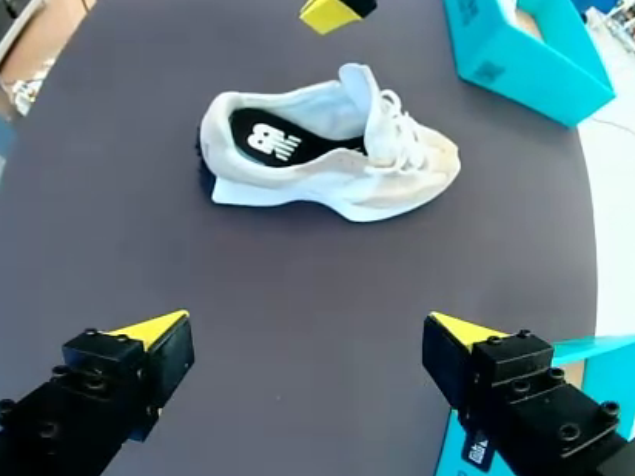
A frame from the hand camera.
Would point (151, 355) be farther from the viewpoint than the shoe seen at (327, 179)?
nope
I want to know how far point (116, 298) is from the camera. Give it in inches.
~11.8 in
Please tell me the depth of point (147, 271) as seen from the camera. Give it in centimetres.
~31.2 cm
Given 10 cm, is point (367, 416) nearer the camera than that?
nope
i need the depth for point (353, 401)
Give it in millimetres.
~327 mm
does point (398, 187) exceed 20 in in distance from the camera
nope
